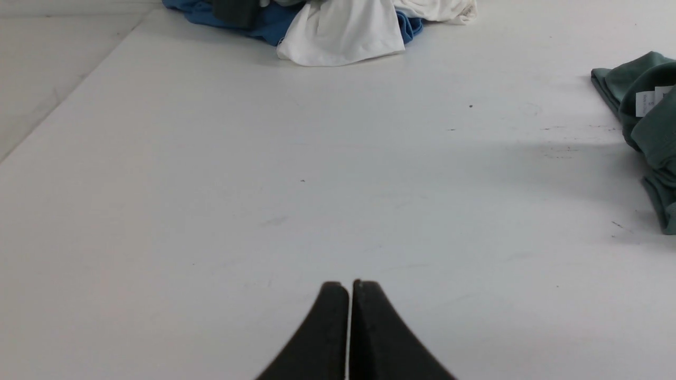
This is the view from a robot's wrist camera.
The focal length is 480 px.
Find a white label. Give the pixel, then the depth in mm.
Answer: <646, 100>, 343 mm
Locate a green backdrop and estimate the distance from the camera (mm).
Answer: No green backdrop in view, so I can't say.
